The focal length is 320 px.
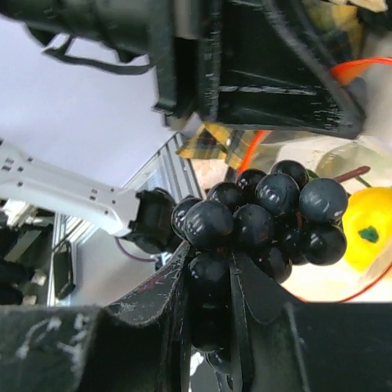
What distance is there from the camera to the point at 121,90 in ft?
2.272

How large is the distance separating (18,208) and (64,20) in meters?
1.322

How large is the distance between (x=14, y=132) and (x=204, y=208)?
0.712m

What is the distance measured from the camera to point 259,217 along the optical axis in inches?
4.86

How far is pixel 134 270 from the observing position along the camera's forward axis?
27.02 inches

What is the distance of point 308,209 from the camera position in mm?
124

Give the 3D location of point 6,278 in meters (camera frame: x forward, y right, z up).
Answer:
(2.562, -1.451, -0.640)

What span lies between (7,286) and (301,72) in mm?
2969

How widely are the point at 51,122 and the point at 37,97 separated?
0.061 meters

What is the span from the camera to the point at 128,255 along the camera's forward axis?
72.1cm

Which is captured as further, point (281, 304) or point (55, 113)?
point (55, 113)

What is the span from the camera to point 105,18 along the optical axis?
0.489ft

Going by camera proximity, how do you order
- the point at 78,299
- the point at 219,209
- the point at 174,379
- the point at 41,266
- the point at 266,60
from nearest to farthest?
the point at 174,379 < the point at 219,209 < the point at 266,60 < the point at 78,299 < the point at 41,266

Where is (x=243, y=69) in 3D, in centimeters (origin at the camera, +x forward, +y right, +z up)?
(15.8, 2.3, 6.3)

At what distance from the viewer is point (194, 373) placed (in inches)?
18.63

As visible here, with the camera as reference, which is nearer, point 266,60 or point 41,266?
point 266,60

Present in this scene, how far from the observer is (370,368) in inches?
1.13

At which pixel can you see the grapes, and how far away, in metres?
(255, 215), 0.124 metres
